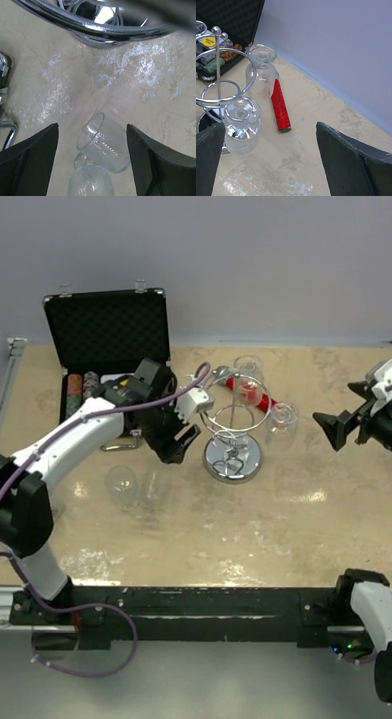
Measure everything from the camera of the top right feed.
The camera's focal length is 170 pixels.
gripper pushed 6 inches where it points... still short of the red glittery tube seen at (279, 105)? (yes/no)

yes

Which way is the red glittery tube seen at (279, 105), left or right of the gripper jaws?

right

